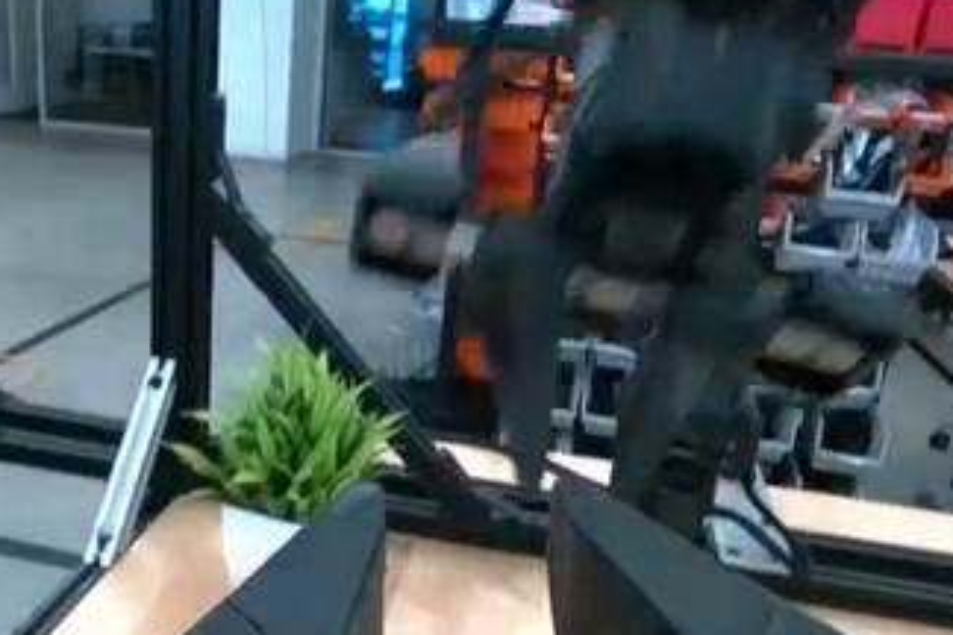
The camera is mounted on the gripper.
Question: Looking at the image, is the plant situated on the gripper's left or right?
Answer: left

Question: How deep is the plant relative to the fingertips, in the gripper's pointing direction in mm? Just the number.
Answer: 392

